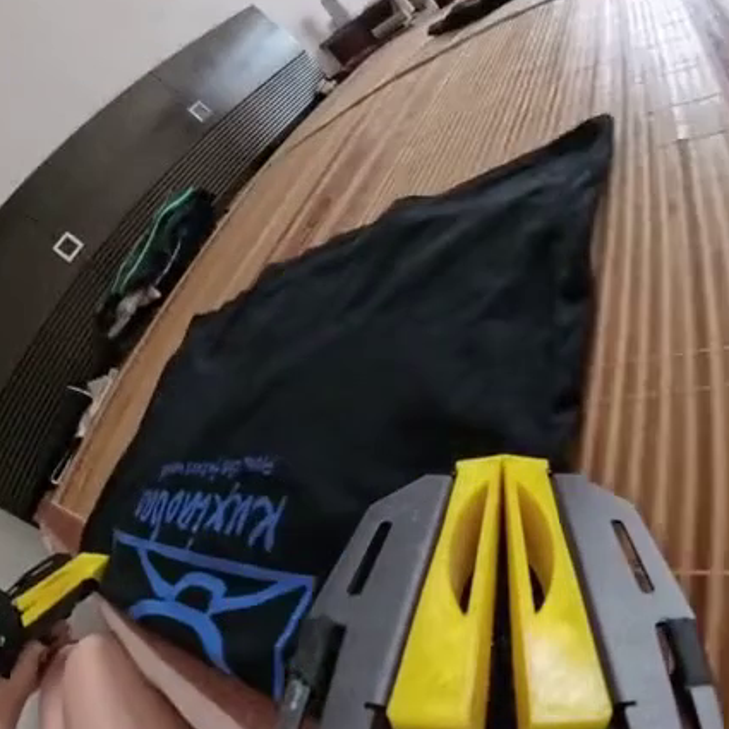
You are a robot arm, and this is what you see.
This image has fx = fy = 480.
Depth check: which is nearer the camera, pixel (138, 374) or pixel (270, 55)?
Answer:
Pixel (138, 374), I think.
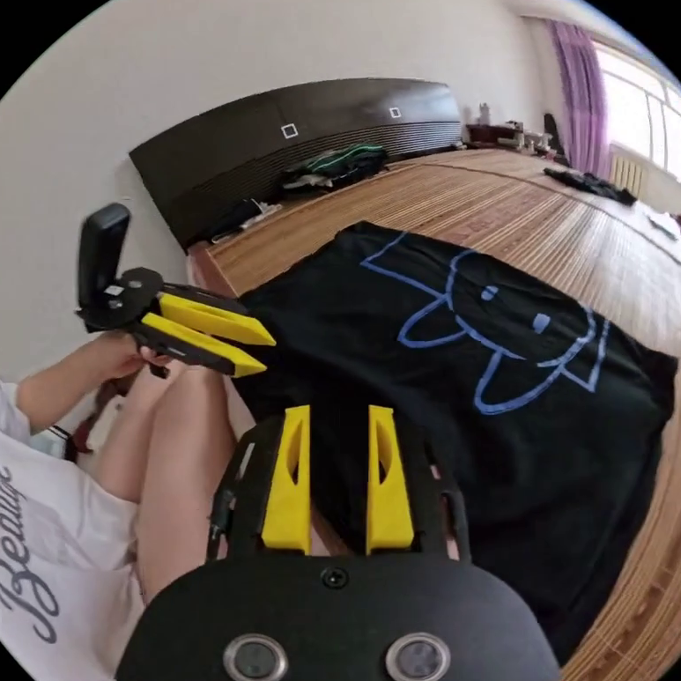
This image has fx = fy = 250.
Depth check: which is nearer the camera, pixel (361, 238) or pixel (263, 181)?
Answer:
Pixel (361, 238), I think.
